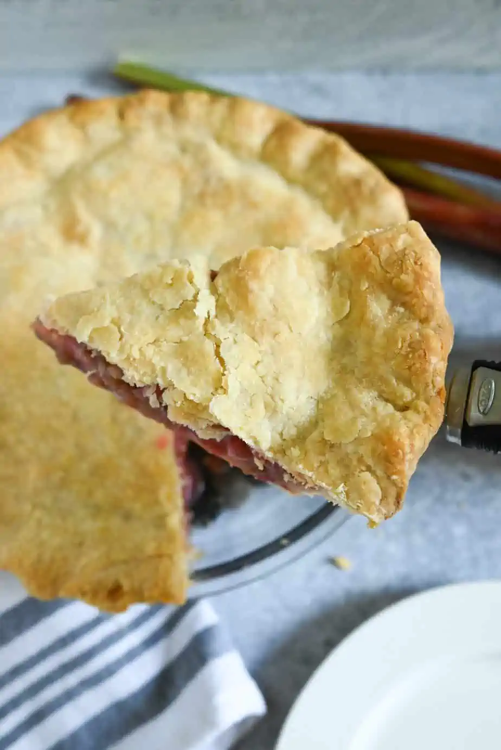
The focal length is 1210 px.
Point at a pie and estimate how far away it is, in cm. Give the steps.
Position in the image: (281, 360)
Edges: (35, 327), (443, 381)
Size in pixels = √((443 − 35)² + (381 − 327)²) = 412 px
True size ≈ 12.0 cm
Depth = focal length × true size / size in pixels = 1210 × 12.0 / 412 = 35.2 cm
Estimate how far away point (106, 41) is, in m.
0.495
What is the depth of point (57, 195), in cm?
43.2
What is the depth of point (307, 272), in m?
0.358
